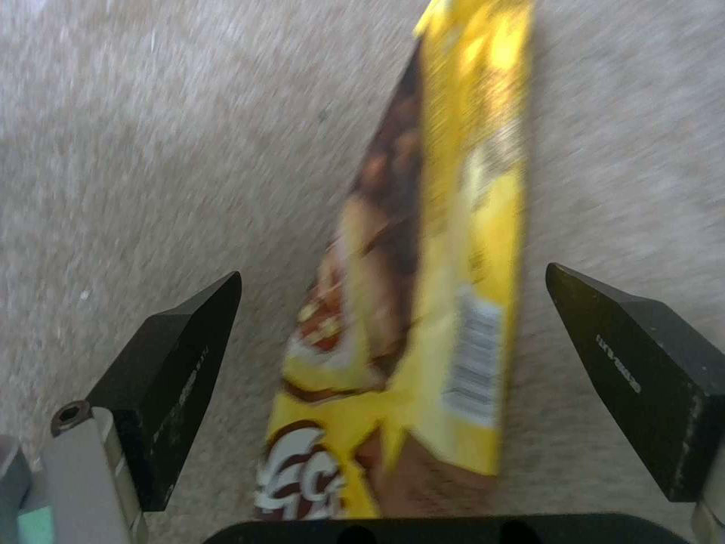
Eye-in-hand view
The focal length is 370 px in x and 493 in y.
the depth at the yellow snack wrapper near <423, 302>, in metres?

0.112 metres.

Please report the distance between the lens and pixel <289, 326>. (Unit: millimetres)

163 millimetres.

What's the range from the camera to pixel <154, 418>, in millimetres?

75 millimetres.

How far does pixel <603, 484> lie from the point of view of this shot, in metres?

0.124 metres.

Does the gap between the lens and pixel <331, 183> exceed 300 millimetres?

No.

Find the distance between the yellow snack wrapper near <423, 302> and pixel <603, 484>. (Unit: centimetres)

8.0 centimetres.

